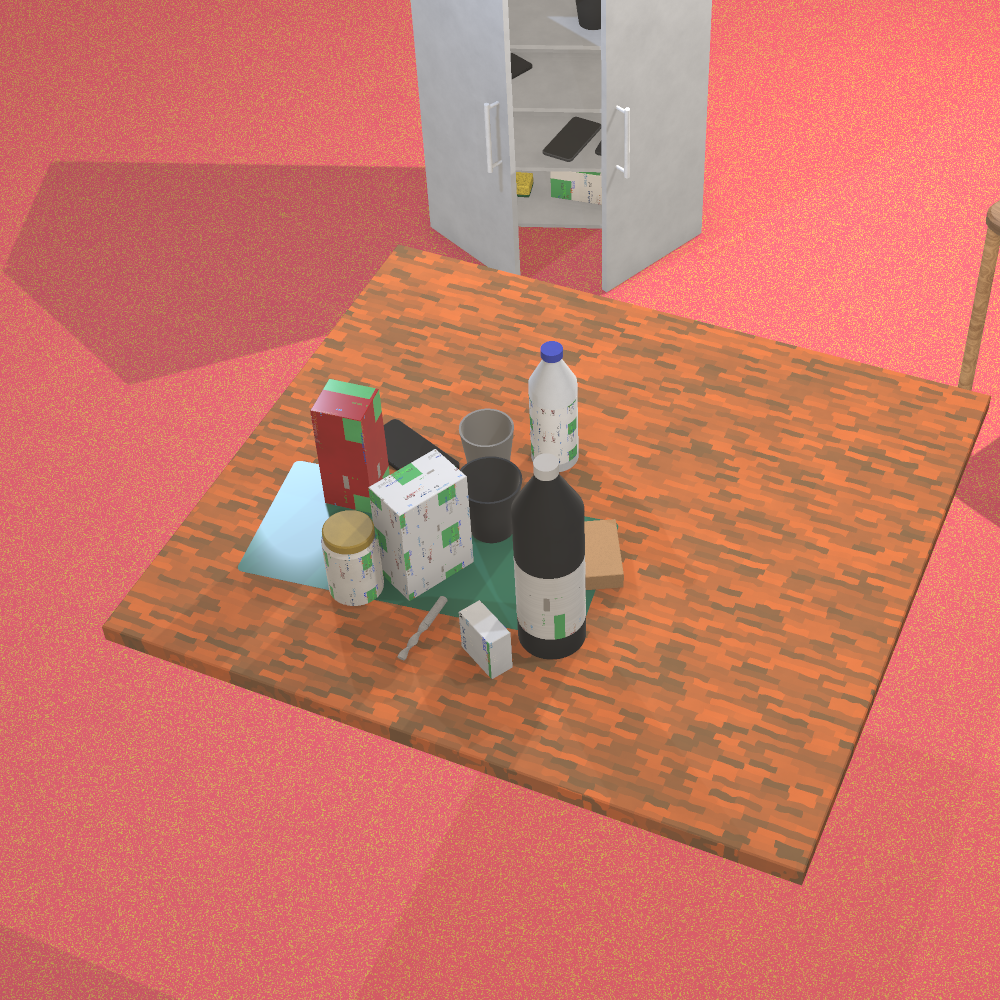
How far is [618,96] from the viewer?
11.832 ft

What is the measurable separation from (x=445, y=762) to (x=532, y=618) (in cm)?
89.8

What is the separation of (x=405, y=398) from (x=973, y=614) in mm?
1219

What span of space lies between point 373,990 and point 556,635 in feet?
2.742

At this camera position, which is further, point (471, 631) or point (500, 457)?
point (500, 457)

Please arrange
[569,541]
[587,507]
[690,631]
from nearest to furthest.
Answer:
[569,541], [690,631], [587,507]

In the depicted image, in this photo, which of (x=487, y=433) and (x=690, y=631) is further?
(x=487, y=433)

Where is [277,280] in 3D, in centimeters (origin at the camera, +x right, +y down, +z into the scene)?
(-49.3, -48.6, 402.2)

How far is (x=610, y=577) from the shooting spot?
7.785ft

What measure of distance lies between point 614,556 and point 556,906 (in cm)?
76.6

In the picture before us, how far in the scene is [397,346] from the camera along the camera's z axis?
8.998 ft

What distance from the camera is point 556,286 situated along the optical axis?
9.267ft

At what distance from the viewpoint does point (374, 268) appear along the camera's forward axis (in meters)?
4.036

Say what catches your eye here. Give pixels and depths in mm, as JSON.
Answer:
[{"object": "cup", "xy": [486, 434], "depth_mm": 2530}, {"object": "box", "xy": [485, 639], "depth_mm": 2247}]

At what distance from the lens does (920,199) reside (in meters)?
4.123

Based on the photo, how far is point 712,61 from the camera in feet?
14.923

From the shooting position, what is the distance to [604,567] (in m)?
2.379

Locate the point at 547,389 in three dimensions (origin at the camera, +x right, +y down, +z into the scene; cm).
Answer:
(6.4, -14.8, 243.8)
